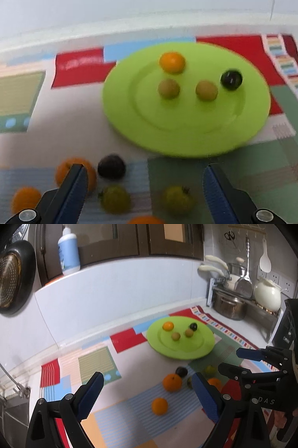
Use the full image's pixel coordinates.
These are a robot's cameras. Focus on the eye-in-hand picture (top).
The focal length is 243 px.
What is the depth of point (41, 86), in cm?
36.4
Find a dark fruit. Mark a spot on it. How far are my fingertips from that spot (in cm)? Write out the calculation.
Where the fingertips would meet: at (147, 169), depth: about 12.9 cm
Dark fruit: at (111, 166), depth: about 22.8 cm
Forward = object depth - fingertip depth = 22.8 - 12.9 = 9.9 cm
Right of the fingertips: about -3.4 cm
Down from the fingertips: about 2.6 cm
Total distance = sqrt(forward^2 + right^2 + down^2) = sqrt(9.9^2 + (-3.4)^2 + 2.6^2) = 10.8 cm
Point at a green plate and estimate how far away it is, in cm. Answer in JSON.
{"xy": [244, 115], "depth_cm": 27.1}
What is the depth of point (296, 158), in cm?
23.4
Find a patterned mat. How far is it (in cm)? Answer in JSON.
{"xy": [291, 171], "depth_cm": 22.4}
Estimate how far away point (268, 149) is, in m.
0.25
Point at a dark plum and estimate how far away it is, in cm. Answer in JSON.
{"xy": [231, 79], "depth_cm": 30.4}
